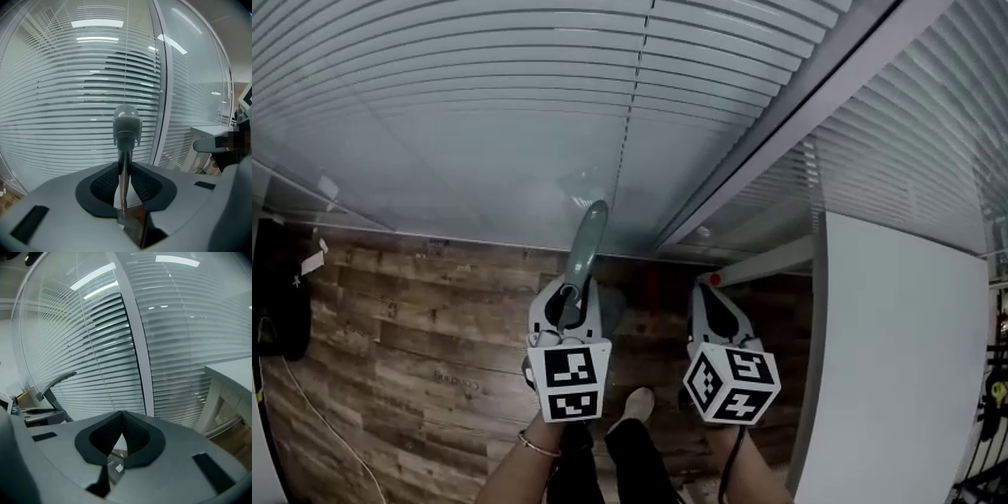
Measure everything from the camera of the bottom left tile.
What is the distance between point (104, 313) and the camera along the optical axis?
0.643 ft

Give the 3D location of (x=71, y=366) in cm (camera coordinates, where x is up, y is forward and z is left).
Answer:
(5.6, 30.8, 26.5)

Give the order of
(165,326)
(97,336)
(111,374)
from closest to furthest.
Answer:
(165,326) → (97,336) → (111,374)

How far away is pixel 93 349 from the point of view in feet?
0.842

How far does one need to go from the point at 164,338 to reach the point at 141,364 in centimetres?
11.1

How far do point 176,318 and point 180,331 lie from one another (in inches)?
1.68

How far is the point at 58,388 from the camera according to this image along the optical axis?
15.74 inches

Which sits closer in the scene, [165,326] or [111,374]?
[165,326]

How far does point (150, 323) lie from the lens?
0.624ft

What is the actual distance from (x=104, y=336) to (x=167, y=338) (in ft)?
0.673

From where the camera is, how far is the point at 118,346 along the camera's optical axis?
0.238 metres

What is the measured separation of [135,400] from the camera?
0.319 meters

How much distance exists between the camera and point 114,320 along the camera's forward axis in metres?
0.203

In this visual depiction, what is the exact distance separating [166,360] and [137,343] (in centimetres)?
11.6

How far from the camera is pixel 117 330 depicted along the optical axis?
0.218 meters

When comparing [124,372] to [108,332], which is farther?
[124,372]

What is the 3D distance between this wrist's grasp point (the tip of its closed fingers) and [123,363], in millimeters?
185

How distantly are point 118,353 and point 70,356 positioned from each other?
9.09 inches

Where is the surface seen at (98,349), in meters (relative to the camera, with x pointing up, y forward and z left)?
(0.106, 0.252, 0.100)

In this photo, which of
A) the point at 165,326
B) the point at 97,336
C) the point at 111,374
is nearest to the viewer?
the point at 165,326

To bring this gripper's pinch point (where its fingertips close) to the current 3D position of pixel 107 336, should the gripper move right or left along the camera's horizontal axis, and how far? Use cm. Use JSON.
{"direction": "left", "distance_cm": 5.4}

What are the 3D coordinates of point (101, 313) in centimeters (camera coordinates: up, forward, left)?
(21.9, 19.6, 8.3)

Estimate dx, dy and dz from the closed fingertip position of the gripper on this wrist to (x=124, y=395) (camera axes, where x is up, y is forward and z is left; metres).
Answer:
(-0.022, 0.210, -0.003)

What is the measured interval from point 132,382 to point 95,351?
0.610 feet

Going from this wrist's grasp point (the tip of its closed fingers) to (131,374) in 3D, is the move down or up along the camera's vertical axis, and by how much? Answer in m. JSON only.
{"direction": "up", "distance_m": 0.063}

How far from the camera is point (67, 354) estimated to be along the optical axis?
0.284 meters

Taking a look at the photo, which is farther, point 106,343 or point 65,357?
point 65,357
